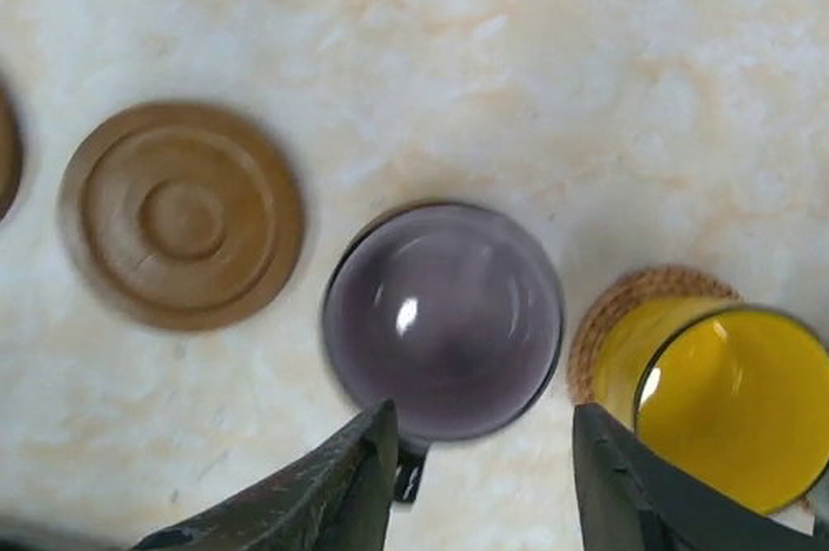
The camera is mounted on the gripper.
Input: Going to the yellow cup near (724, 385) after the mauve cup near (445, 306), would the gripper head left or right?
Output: right
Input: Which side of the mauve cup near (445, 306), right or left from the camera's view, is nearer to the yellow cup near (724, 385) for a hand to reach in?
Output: right
